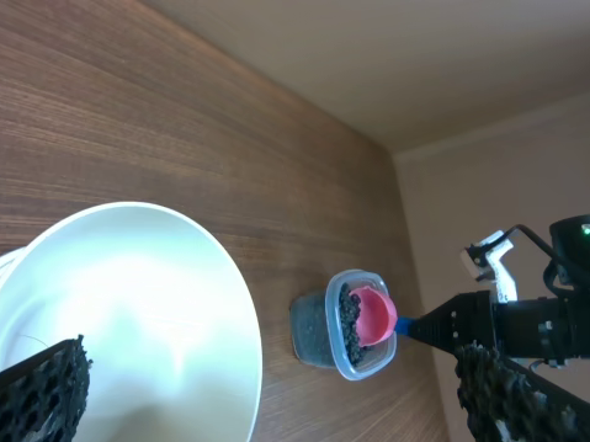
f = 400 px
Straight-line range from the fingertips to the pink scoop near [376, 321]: 17 inches.
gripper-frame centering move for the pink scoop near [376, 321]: 5 inches to the right, 10 inches down.
